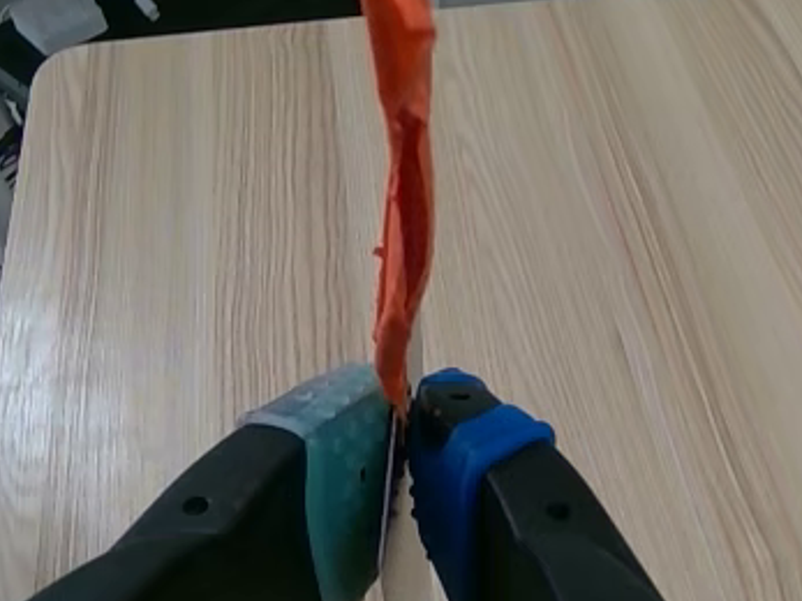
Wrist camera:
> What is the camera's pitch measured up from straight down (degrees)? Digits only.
39
